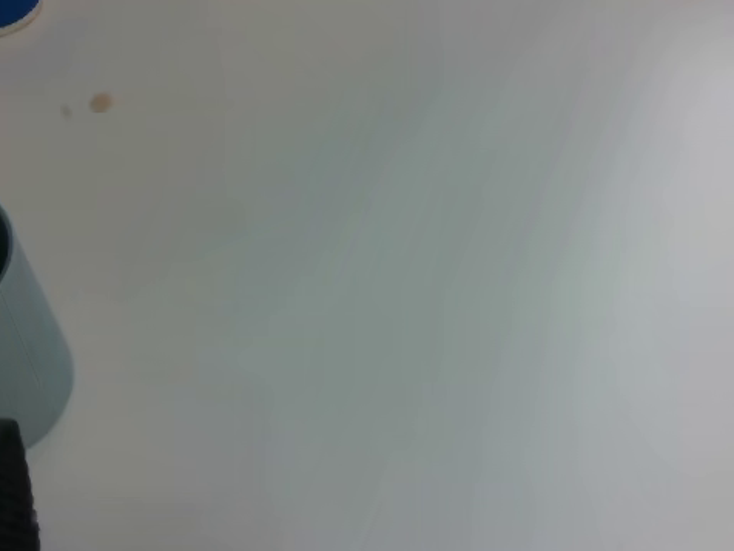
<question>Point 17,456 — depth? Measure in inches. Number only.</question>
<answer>4.6</answer>
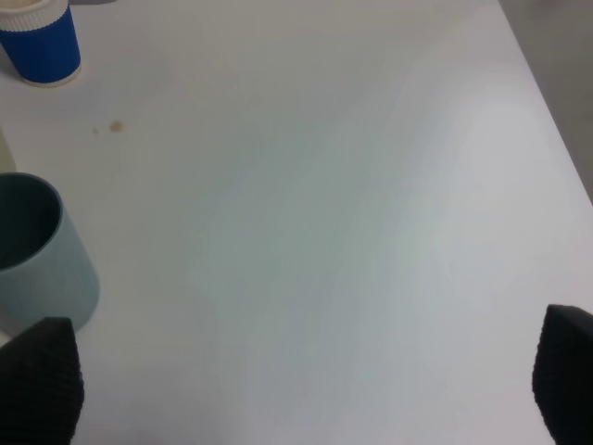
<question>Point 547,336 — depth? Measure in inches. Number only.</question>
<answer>4.6</answer>
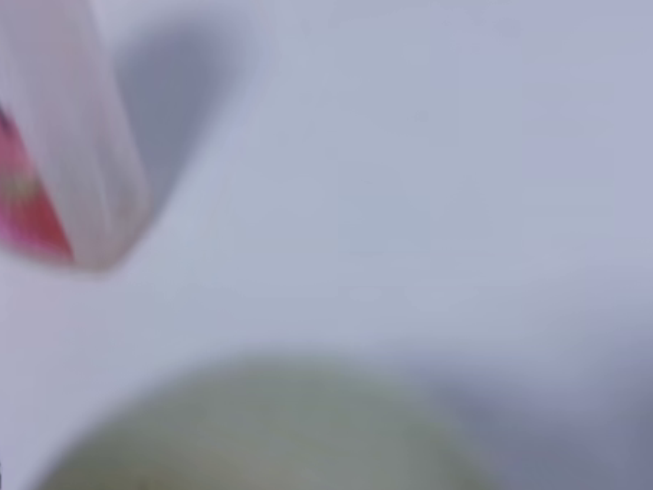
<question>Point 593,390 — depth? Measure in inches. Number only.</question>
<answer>10.1</answer>
